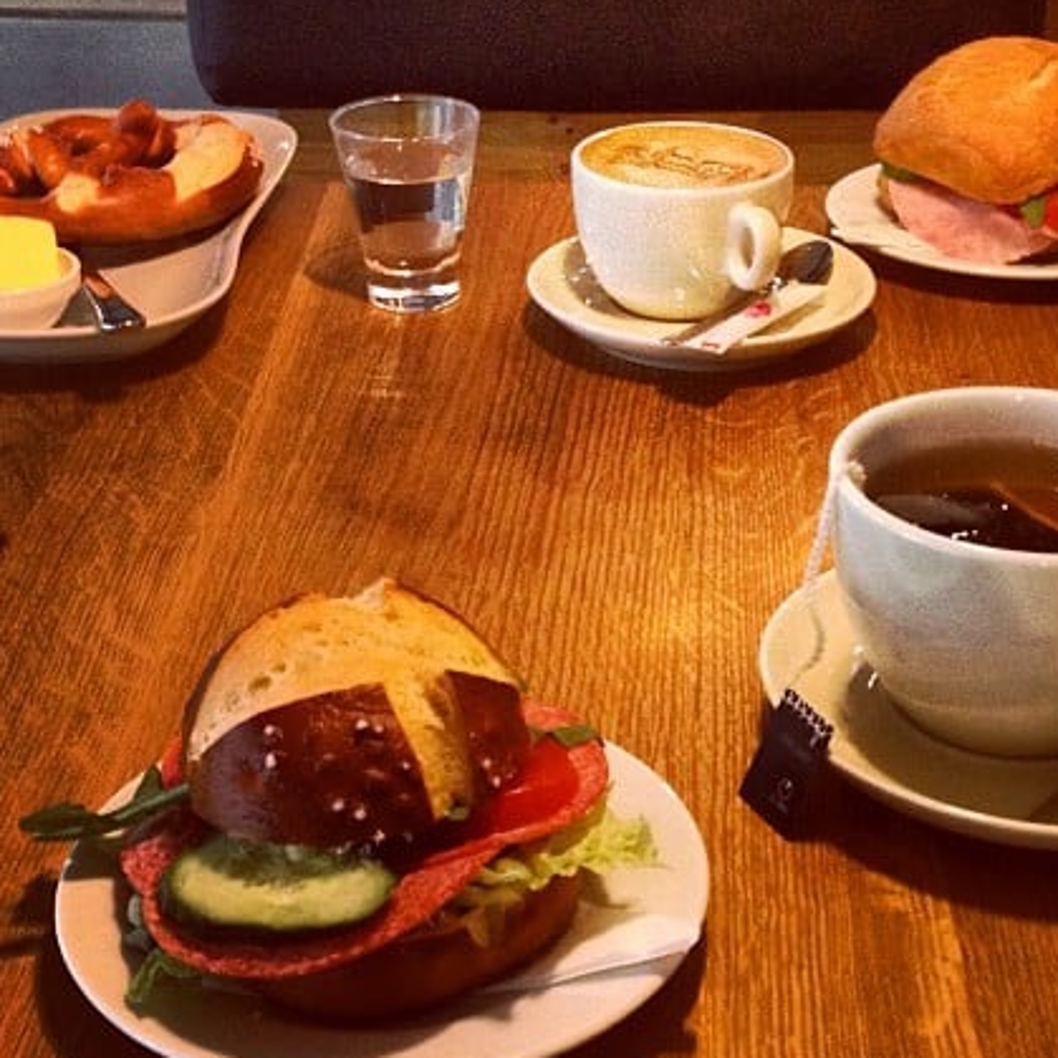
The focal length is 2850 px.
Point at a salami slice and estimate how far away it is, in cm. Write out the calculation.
Location: (407, 892)
Edges: (155, 938), (609, 781)
Span in the image = √((609 − 155)² + (938 − 781)²) = 480 px
Physical span ≈ 11.8 cm
Depth = focal length × physical span ÷ span in the image = 2850 × 11.8 ÷ 480 = 70.1 cm
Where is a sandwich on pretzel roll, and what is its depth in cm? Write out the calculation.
Location: (362, 816)
Edges: (29, 832), (609, 781)
Span in the image = √((609 − 29)² + (832 − 781)²) = 582 px
Physical span ≈ 14.3 cm
Depth = focal length × physical span ÷ span in the image = 2850 × 14.3 ÷ 582 = 70.0 cm
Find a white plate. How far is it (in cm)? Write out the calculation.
Location: (400, 1044)
Edges: (107, 1018), (698, 933)
Span in the image = √((698 − 107)² + (1018 − 933)²) = 597 px
Physical span ≈ 14.5 cm
Depth = focal length × physical span ÷ span in the image = 2850 × 14.5 ÷ 597 = 69.2 cm
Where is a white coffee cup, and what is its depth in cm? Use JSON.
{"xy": [1036, 599], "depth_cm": 75.4}
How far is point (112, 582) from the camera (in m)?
0.915
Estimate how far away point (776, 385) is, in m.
1.096
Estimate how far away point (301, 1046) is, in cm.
68.9
